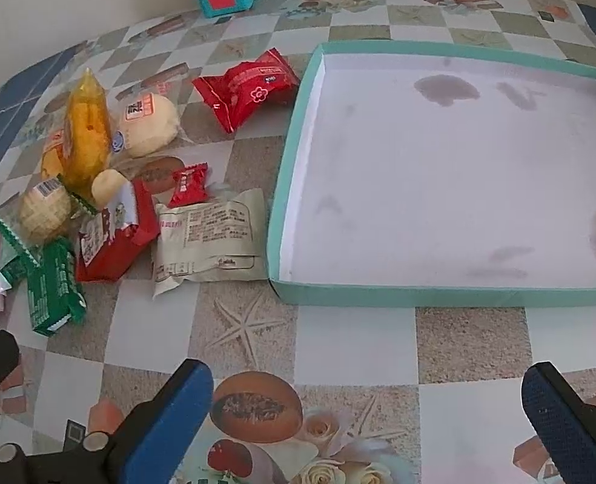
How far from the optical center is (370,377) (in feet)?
0.611

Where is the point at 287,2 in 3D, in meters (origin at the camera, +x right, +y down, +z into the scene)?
(-0.028, -0.325, 0.435)

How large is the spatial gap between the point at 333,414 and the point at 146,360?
122 millimetres

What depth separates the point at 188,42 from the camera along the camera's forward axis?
16.55 inches

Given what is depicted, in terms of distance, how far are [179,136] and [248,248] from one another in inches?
5.97

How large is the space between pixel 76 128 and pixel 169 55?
20.1cm

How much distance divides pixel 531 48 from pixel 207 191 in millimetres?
368

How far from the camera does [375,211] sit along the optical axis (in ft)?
0.774

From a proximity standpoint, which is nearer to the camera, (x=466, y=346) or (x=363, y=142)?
(x=466, y=346)

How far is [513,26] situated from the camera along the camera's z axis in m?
0.338

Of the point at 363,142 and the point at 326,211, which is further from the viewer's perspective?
the point at 363,142

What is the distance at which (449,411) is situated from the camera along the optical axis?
0.167 m

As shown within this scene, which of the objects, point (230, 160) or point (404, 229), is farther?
point (230, 160)

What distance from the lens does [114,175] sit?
258 millimetres

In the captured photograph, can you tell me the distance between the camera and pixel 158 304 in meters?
0.234

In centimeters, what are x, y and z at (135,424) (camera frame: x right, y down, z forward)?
(-4.0, 4.2, 7.5)

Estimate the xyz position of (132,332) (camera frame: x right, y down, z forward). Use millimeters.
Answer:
(-112, 58, 227)

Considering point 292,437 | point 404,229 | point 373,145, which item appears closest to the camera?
point 292,437

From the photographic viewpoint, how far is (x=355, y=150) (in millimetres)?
265

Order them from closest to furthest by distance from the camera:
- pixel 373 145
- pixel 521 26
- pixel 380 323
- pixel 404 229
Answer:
pixel 380 323 < pixel 404 229 < pixel 373 145 < pixel 521 26

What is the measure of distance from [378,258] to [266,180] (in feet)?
0.338

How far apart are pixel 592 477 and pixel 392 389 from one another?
135mm

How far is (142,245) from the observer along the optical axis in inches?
9.08
